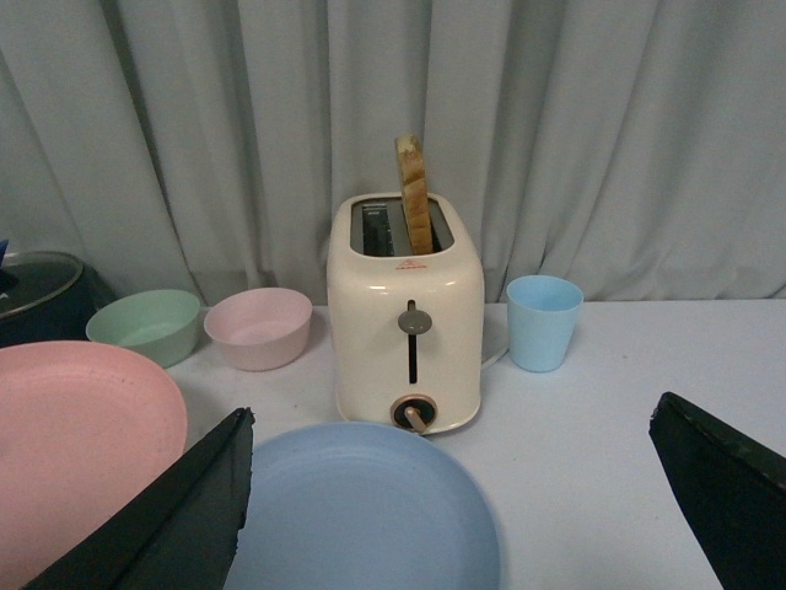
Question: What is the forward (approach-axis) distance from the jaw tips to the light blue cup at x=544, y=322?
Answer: Along where the gripper points, the separation between its tips and the light blue cup at x=544, y=322 is 0.326 m.

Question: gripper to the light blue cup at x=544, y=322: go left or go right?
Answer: In the photo, the light blue cup at x=544, y=322 is found to the right of the gripper.

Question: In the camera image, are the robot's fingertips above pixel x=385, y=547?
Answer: Yes.

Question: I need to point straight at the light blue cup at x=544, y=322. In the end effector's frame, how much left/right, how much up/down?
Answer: The alignment correction needed for the light blue cup at x=544, y=322 in the end effector's frame is 0.138 m right and 0.187 m down.

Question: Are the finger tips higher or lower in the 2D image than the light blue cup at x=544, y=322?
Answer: The finger tips are lower in the 2D image.

